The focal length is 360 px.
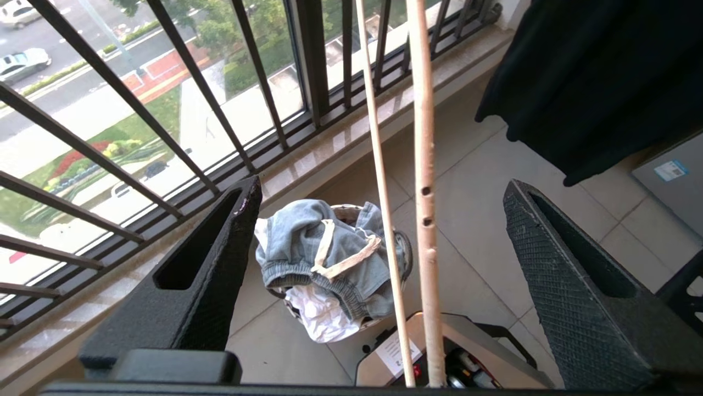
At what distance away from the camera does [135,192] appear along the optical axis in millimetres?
924

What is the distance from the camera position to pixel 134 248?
1043 millimetres

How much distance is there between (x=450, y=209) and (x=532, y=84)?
72.7 centimetres

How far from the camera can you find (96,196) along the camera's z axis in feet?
2.754

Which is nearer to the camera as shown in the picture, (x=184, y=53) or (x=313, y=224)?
(x=184, y=53)

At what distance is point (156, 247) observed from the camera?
110.9 cm

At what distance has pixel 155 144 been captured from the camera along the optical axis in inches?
32.62

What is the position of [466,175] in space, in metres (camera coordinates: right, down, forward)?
(0.482, -0.113, 1.510)

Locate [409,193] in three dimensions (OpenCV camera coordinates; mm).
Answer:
(235, -38, 1473)

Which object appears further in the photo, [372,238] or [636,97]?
[372,238]

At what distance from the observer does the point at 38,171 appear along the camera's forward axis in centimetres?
67.8

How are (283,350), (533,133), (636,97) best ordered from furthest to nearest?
1. (283,350)
2. (533,133)
3. (636,97)

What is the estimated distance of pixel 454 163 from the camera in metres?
1.529

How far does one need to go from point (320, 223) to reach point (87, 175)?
539 mm

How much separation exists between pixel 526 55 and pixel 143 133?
2.718 feet

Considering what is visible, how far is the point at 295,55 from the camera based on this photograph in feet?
3.035

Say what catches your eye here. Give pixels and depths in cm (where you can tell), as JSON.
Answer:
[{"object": "shorts", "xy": [324, 253], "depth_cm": 91.5}, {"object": "hanger", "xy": [422, 181]}]

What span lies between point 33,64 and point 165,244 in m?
0.674
